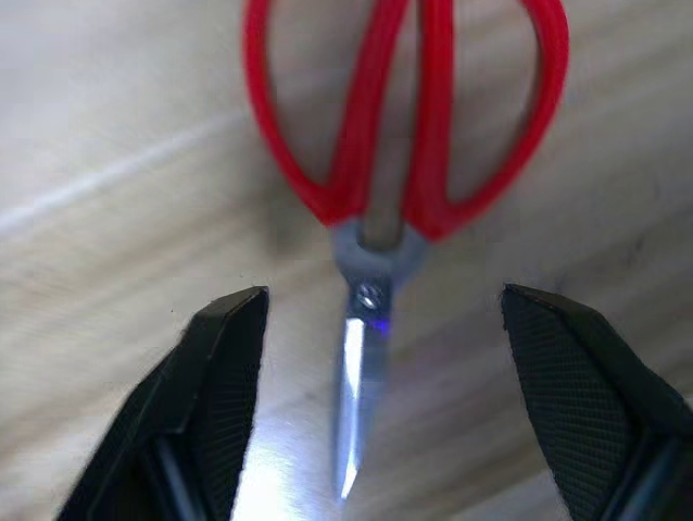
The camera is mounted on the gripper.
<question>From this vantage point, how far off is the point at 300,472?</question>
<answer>12.5 cm</answer>
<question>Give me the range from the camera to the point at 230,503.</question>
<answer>7.3 cm</answer>
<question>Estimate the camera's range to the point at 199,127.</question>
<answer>11.7 cm</answer>
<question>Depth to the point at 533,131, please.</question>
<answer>12.2 cm</answer>
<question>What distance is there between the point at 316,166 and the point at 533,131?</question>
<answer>6.3 cm</answer>
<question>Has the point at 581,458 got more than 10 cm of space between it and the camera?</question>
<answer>No</answer>
